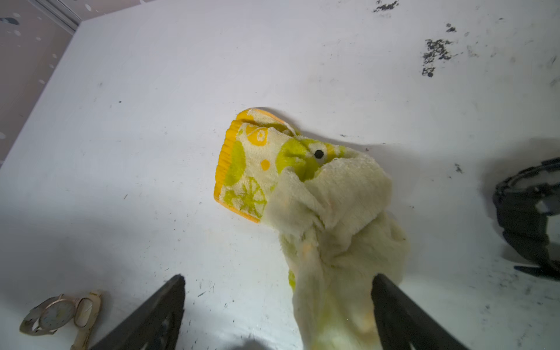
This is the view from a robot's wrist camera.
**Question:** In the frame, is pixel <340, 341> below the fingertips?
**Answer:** Yes

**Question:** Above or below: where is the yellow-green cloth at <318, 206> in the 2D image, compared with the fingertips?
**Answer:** Above

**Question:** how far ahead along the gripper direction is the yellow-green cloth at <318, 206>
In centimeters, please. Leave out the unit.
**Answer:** 5.5

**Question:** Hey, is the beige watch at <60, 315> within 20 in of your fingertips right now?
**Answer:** Yes

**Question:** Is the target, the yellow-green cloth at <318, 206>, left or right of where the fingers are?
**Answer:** right

